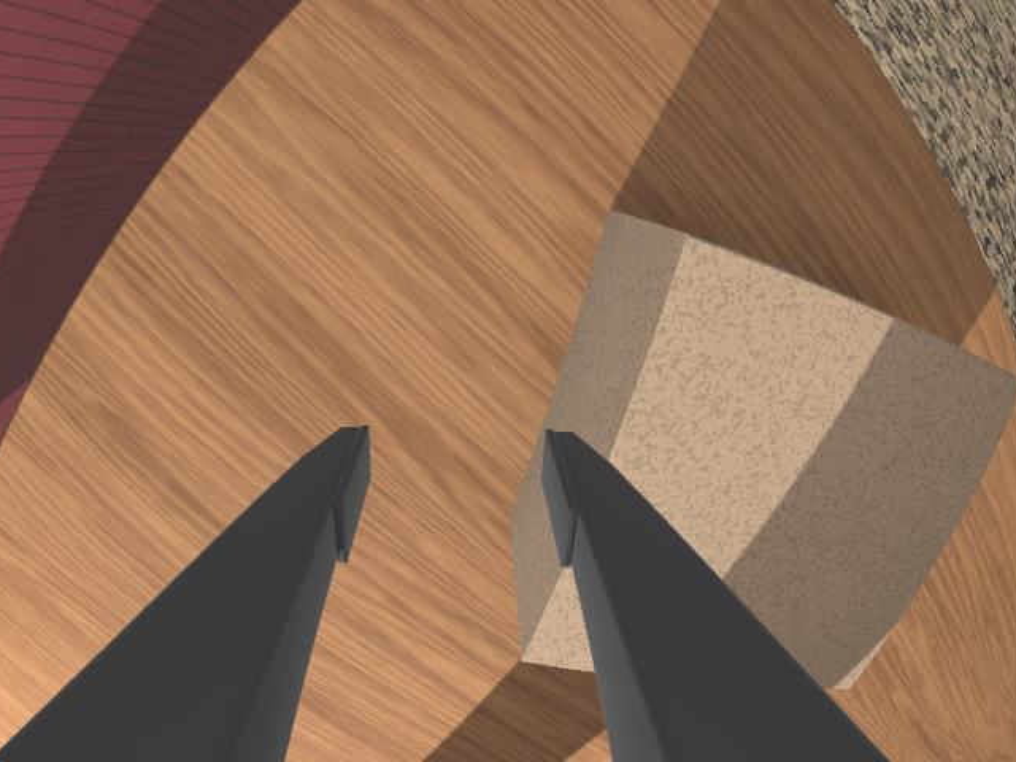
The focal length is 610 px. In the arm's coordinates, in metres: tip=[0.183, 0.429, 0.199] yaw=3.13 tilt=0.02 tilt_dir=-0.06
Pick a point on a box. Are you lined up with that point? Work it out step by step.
Box: pixel (762, 443)
Where the gripper would land: (465, 311)
Gap right in the image ≈ 0.093 m
Gap up in the image ≈ -0.013 m
Image right, in the arm's axes = (cos(yaw), sin(yaw)) = (cos(3.13), sin(3.13)) = (-1.000, 0.012)
Image up, in the arm's axes = (-sin(yaw), cos(yaw)) = (-0.012, -1.000)
Move = gap right × image right + gap up × image up = 0.093 × (-1.000, 0.012) + (-0.013) × (-0.012, -1.000) = (-0.093, 0.014) m
New position = tip + move = (0.183, 0.429) + (-0.093, 0.014) = (0.090, 0.443) m
Distance to move = √((-0.093)² + 0.014²) = 0.094 m
Lined up (within 0.02 m)? 0.094 ≥ 0.02, so no
